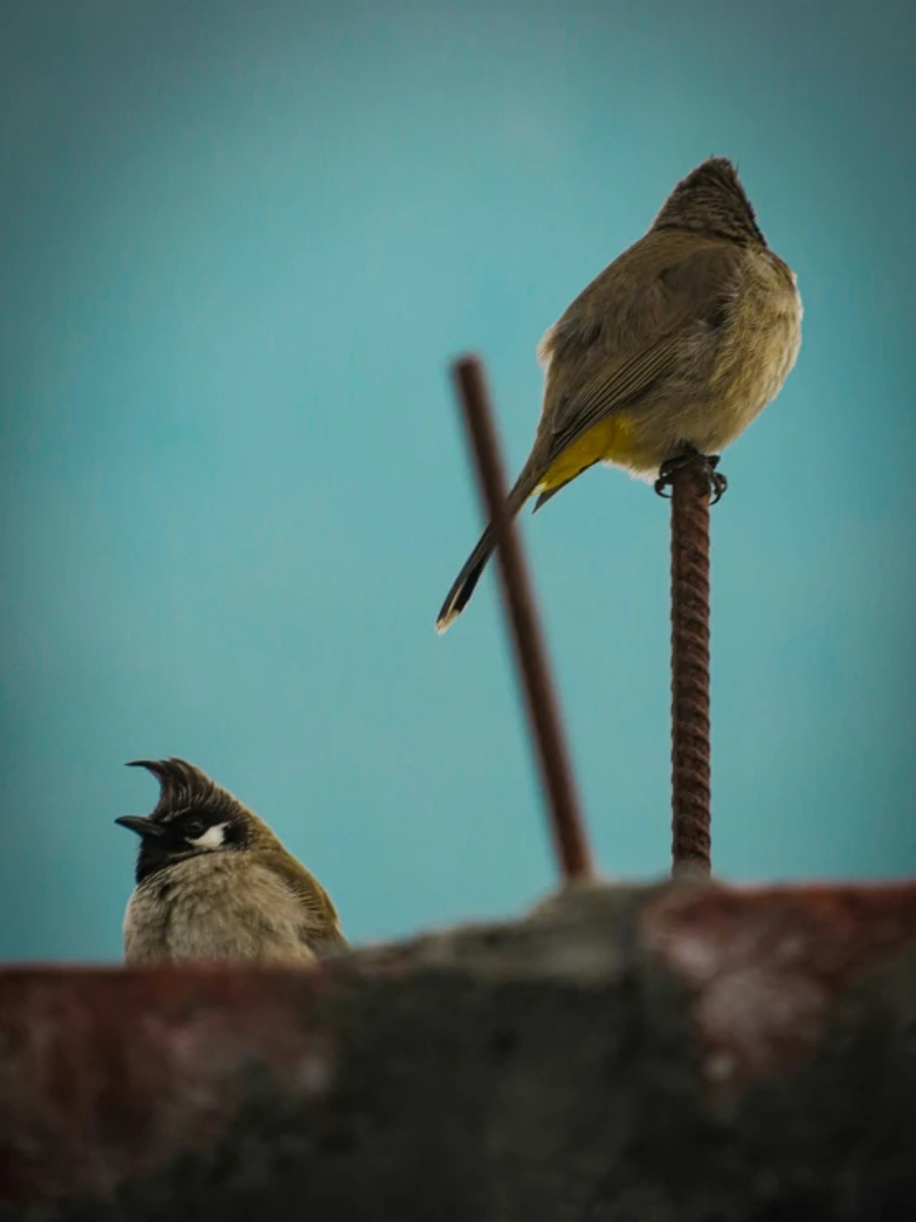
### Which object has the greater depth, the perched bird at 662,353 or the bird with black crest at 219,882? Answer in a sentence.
The more distant is the perched bird.

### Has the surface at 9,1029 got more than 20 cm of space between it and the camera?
Yes

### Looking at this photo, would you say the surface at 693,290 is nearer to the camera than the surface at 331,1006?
No

